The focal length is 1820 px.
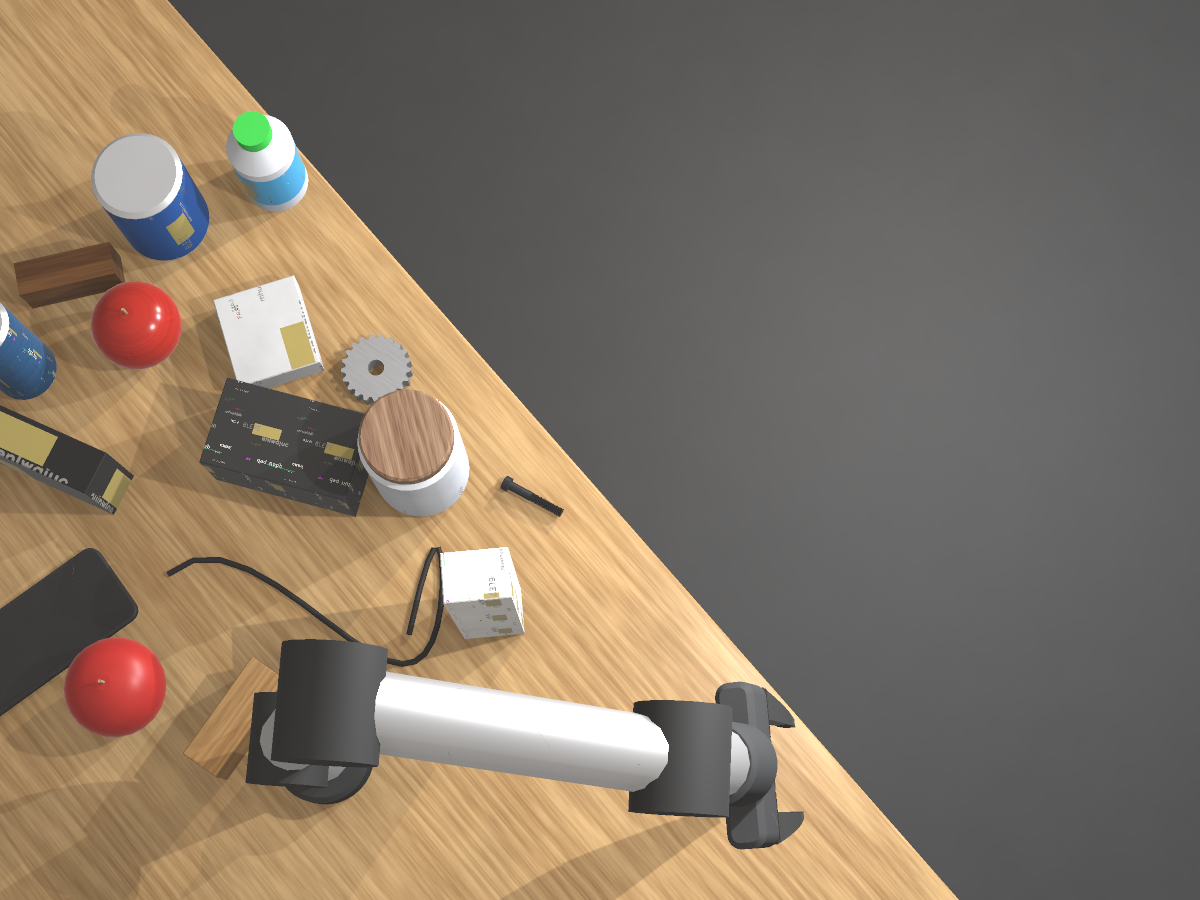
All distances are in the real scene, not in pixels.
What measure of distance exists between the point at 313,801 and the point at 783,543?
0.951 meters

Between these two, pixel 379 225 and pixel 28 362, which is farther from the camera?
pixel 379 225

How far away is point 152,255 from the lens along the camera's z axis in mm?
1549

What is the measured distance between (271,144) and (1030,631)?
46.59 inches

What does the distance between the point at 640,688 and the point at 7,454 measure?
21.19 inches

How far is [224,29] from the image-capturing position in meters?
2.412

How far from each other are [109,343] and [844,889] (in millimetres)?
739

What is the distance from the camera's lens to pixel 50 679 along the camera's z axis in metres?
1.479

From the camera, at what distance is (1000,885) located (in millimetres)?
2153

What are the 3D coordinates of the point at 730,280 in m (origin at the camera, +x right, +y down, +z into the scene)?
(0.167, -0.217, 2.328)

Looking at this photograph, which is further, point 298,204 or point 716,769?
point 298,204

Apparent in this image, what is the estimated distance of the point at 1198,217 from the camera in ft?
7.691

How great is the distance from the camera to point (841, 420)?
228.5 centimetres

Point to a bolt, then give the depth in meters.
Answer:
[530, 496], 1.506 meters

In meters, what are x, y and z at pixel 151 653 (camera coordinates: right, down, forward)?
(-0.357, 0.162, 1.445)

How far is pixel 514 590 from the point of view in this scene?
1.357 metres

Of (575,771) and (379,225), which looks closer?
(575,771)

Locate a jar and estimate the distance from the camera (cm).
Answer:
[413,452], 139.2 cm

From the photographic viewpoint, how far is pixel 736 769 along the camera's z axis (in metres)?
1.091
